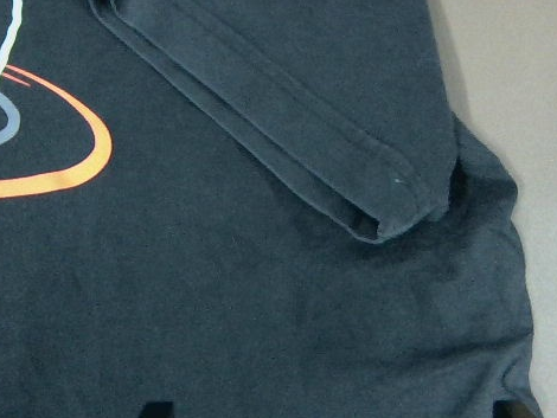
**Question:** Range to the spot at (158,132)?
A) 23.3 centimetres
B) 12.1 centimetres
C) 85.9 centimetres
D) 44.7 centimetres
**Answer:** A)

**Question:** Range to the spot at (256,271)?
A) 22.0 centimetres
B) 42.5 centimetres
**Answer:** A)

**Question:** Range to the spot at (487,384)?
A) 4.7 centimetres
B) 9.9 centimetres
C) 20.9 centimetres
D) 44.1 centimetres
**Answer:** C)

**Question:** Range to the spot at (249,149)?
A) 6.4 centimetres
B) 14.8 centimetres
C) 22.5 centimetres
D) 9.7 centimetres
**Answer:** C)

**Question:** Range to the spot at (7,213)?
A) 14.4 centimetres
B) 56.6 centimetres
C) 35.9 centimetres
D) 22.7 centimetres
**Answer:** D)

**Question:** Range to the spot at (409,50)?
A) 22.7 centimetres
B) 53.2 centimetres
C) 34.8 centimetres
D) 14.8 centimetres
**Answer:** A)

